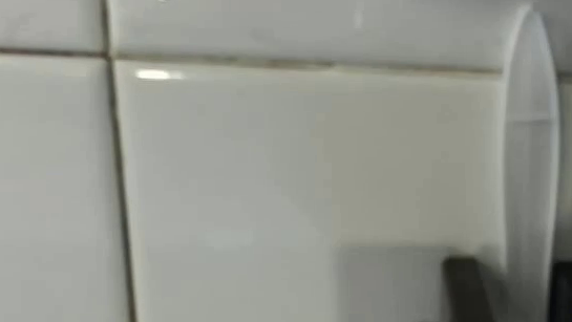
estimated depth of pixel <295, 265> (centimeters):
17.4
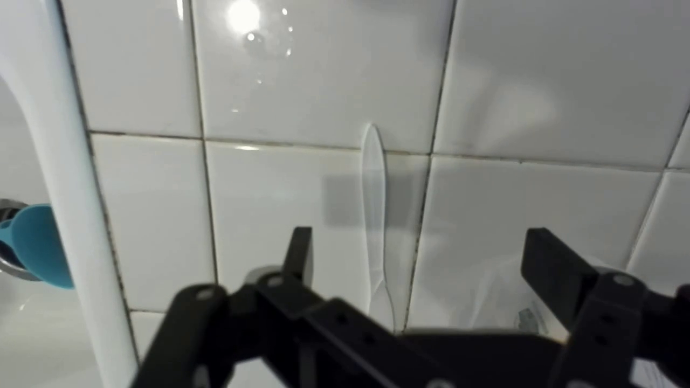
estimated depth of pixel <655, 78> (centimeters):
17.6
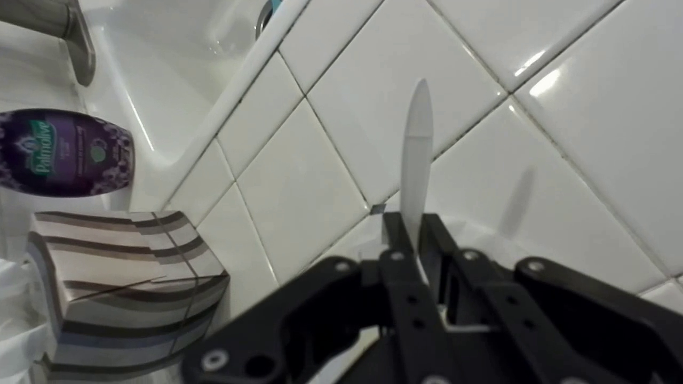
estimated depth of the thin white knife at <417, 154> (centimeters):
16.5
